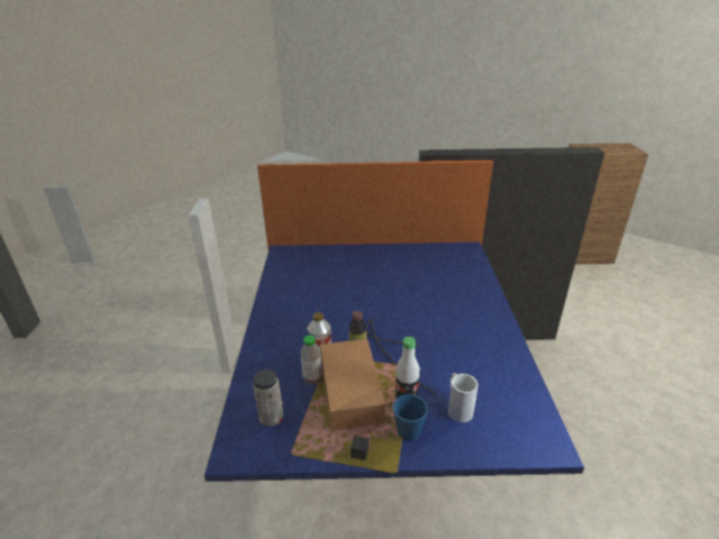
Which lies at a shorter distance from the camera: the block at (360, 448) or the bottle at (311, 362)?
the block
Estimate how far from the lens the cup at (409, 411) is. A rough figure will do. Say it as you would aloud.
one hundred twenty-six centimetres
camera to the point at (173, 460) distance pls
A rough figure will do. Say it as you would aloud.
two hundred twenty-one centimetres
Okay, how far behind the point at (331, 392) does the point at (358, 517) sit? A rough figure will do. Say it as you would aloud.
seventy centimetres
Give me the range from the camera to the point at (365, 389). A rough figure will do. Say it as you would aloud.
one hundred twenty-eight centimetres
